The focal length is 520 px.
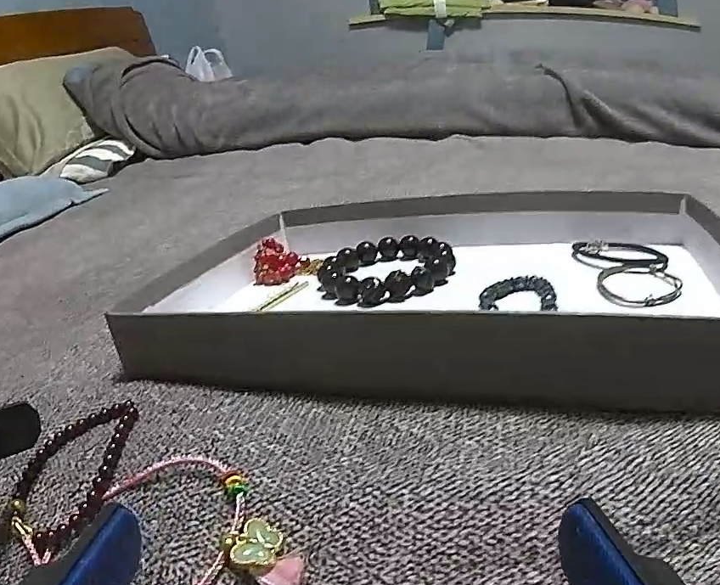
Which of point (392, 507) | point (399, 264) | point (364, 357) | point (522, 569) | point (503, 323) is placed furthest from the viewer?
point (399, 264)

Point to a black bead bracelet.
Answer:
(388, 270)

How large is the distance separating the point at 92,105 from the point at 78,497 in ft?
4.06

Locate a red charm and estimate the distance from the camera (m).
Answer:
(276,258), 0.345 m

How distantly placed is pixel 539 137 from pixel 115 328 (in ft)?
2.29

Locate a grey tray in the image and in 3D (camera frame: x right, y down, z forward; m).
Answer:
(460, 354), at (0.033, 0.020, 0.171)

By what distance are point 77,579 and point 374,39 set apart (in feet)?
8.27

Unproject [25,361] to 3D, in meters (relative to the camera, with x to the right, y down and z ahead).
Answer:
(-0.192, 0.034, 0.255)

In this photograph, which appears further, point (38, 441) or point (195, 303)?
point (195, 303)

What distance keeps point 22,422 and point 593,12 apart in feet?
8.30

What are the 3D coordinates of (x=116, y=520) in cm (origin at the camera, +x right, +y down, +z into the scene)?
(-5.1, 4.6, 9.2)

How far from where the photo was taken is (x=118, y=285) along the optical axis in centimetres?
39.2

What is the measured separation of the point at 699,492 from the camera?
12.1cm

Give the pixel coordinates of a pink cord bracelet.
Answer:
(224, 558)

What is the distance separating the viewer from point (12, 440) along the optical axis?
0.15 metres

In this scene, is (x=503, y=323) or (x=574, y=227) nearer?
(x=503, y=323)

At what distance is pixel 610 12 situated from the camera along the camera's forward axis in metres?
1.94

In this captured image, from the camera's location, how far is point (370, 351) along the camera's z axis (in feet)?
0.60

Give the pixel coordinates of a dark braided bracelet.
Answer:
(516, 294)

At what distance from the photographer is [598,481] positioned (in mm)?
133

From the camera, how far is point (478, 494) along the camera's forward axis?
0.457 feet

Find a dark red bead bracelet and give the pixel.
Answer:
(69, 478)

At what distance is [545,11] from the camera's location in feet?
6.60
